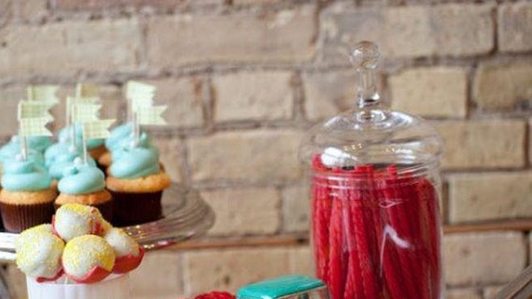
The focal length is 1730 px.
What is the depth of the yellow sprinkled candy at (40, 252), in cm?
147.9
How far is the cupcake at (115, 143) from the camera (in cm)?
174.7
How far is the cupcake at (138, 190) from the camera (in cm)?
169.0
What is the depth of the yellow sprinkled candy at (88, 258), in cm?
147.5
